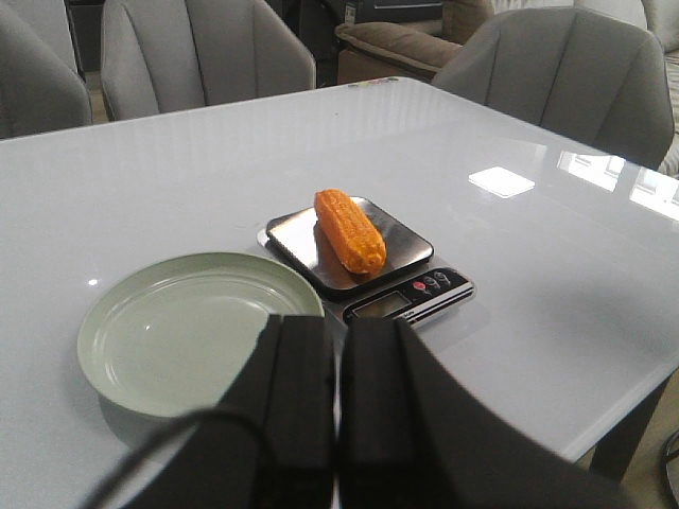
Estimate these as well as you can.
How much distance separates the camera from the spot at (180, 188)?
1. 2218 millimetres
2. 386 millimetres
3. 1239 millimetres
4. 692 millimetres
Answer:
4.
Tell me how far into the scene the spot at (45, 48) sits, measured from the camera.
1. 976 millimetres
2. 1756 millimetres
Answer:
1.
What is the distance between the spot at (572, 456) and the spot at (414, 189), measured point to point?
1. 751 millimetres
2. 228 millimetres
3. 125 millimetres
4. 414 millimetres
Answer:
4.
